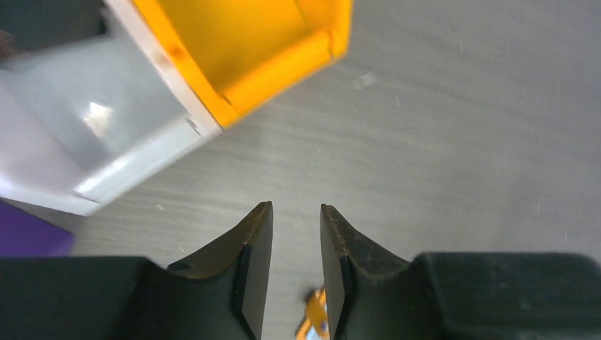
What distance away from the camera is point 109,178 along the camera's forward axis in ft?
0.711

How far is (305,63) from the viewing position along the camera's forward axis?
9.21 inches

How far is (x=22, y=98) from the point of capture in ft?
0.709

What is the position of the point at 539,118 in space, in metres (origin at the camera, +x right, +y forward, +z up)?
(0.291, 0.369, 0.064)

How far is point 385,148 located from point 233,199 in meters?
0.163

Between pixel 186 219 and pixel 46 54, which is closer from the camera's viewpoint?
pixel 46 54

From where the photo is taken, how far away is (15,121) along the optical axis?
0.198 m

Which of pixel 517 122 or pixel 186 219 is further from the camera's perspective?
pixel 517 122

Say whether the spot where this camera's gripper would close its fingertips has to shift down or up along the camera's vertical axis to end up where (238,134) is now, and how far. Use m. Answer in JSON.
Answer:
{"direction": "up", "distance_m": 0.051}

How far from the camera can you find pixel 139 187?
265 mm

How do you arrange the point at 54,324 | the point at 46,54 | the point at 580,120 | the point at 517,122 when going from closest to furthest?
1. the point at 54,324
2. the point at 46,54
3. the point at 517,122
4. the point at 580,120

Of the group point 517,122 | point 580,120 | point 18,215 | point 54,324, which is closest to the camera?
point 54,324

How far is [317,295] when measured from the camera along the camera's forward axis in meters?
0.341

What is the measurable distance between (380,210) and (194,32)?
0.250m

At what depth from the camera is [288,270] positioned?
0.325 m

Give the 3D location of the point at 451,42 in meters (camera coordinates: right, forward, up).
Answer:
(0.155, 0.312, 0.132)

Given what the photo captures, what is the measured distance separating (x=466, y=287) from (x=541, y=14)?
0.431 metres

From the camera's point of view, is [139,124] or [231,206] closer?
[139,124]

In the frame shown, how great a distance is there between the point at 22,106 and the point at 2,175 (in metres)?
0.068

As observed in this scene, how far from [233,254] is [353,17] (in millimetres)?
264

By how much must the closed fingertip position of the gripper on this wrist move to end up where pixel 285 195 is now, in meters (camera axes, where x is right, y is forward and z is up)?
(-0.011, 0.154, -0.006)

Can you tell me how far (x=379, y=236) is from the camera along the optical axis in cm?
34.6

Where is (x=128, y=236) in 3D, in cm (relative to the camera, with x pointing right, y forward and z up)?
(-15.4, 27.2, -5.9)

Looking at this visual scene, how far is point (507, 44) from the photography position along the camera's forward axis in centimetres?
33.1

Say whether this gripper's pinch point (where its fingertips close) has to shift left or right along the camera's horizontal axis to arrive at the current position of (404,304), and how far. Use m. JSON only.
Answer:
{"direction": "right", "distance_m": 0.017}

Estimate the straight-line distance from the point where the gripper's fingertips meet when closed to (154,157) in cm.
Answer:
13.1

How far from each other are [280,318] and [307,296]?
38 mm
